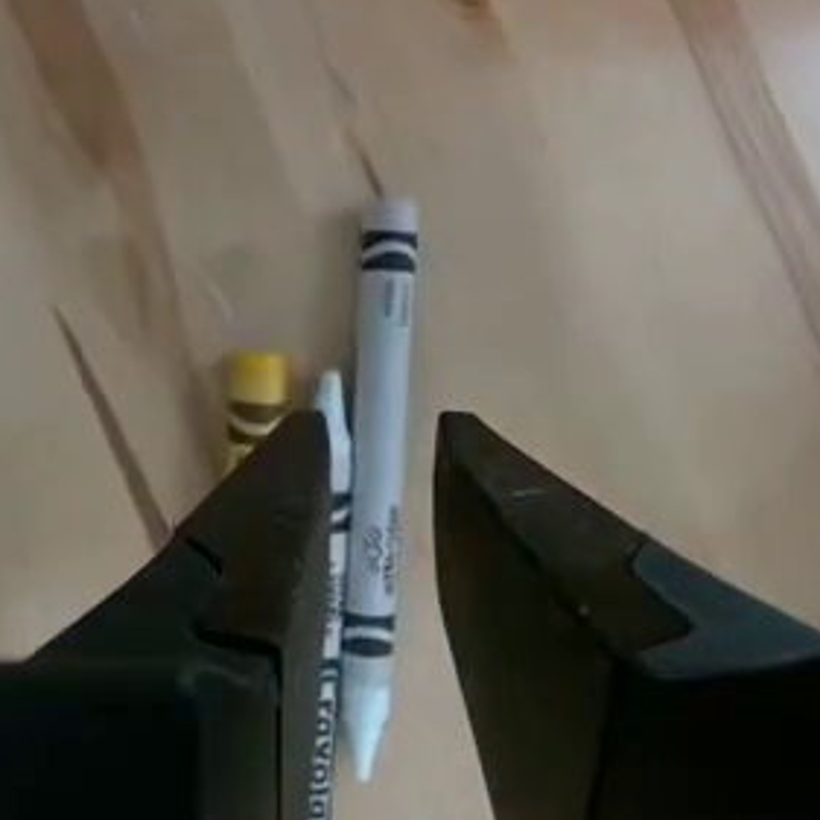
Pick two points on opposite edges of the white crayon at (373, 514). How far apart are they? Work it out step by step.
Real size ≈ 9.1 cm
Endpoints: (359, 774), (391, 200)
Size in pixels = √((391 - 359)² + (774 - 200)²) = 575 px
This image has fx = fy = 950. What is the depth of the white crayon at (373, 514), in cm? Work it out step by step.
Distance = focal length × real size / size in pixels = 950 × 9.1 / 575 = 15.0 cm
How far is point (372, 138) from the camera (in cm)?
15.8
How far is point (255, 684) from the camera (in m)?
0.052
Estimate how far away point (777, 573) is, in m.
0.166
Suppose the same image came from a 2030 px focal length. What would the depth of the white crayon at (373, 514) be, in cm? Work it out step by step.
Distance = focal length × real size / size in pixels = 2030 × 9.1 / 575 = 32.1 cm
